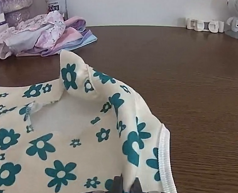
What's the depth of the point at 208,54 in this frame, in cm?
Depth: 42.7 centimetres.

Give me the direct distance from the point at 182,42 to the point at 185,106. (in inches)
About 10.5 inches, straight-line.

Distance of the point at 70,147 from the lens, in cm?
Around 18.5 centimetres.

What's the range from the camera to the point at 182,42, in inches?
Estimated at 19.3 inches.

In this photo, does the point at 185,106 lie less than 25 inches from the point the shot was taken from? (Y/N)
Y

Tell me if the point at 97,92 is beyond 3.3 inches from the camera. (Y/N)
Y

